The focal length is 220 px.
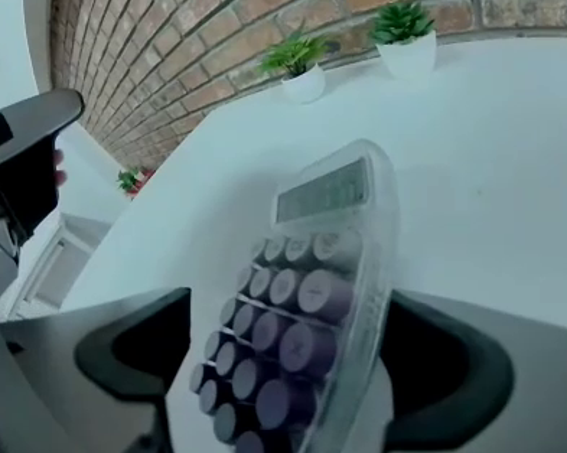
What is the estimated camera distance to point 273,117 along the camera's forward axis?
0.988 ft

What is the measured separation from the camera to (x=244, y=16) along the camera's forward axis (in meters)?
0.27

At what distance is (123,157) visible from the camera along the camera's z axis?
4.471ft

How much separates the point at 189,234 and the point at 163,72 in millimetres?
527

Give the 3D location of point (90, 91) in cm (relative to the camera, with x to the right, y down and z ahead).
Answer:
(-96.3, -61.3, 72.2)

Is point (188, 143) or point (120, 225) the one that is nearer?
point (120, 225)

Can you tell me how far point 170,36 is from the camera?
1.140 ft

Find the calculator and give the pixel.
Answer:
[305,325]

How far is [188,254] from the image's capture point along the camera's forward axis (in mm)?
226

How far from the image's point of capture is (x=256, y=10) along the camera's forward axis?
0.25 meters

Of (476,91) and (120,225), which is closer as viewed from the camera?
(476,91)

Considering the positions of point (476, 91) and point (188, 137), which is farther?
point (188, 137)

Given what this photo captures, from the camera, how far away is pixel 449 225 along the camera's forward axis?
11.5 centimetres

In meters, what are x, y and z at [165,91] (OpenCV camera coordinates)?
(-0.363, -0.394, 0.527)

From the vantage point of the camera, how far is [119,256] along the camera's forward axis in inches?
12.17

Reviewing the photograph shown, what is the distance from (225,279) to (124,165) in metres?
1.91

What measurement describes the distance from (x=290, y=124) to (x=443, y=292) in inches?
9.71

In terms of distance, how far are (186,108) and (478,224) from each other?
707mm
